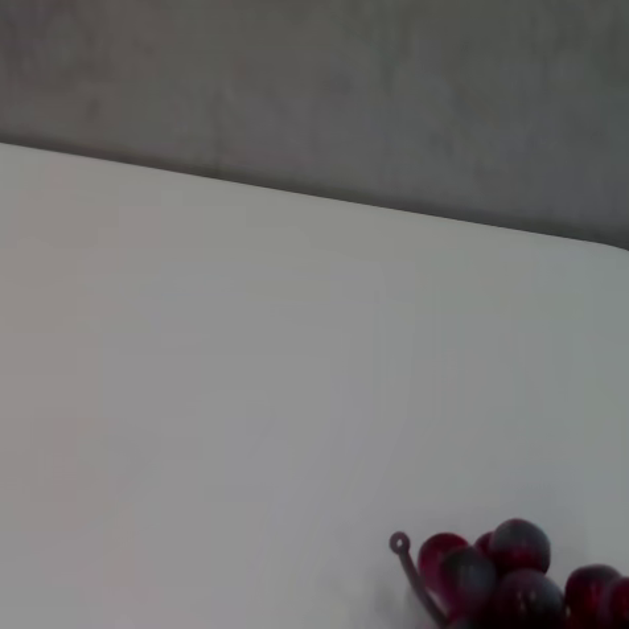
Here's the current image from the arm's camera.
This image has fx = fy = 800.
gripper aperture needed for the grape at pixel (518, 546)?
16 mm.

